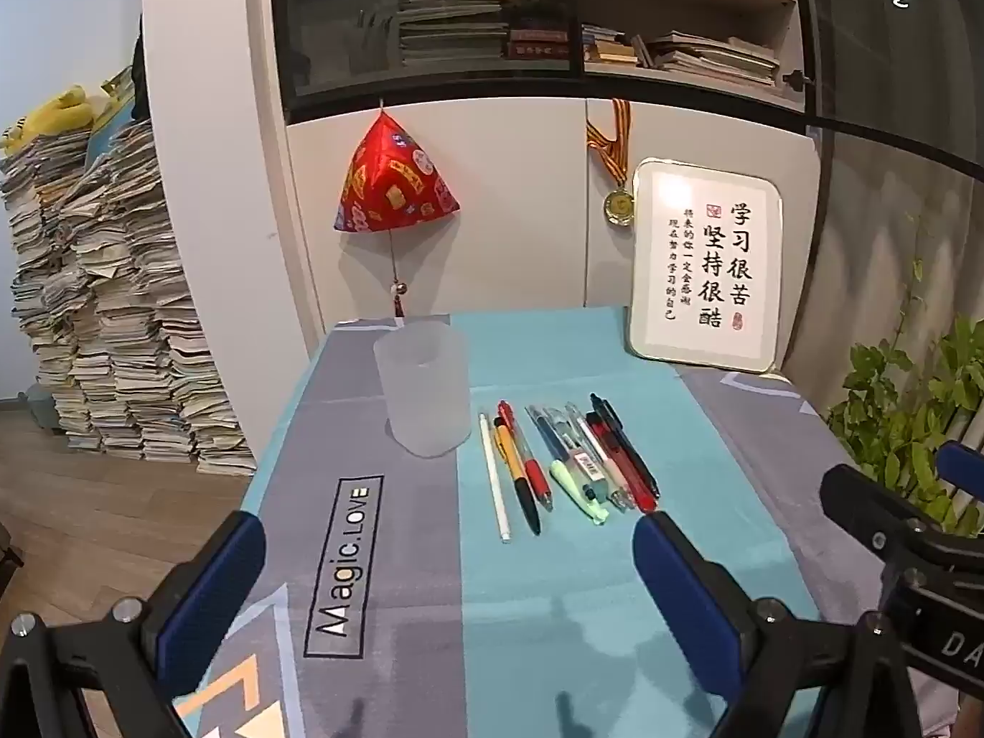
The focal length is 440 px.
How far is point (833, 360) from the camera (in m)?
0.743
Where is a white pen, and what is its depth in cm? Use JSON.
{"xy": [486, 428], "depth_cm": 40.5}
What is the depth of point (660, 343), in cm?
47.6
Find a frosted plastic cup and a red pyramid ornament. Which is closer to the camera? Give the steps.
Frosted plastic cup: pixel (438, 415), depth ~ 36.4 cm
Red pyramid ornament: pixel (394, 188), depth ~ 57.9 cm
Compare the depths: 36.4 < 57.9
Closer to the camera: frosted plastic cup
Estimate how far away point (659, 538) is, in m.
0.095
